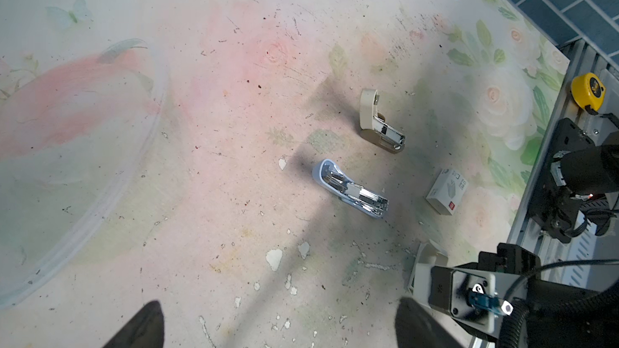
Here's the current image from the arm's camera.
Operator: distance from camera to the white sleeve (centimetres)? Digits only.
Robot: 36.7
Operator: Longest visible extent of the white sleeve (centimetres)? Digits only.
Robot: 5.8
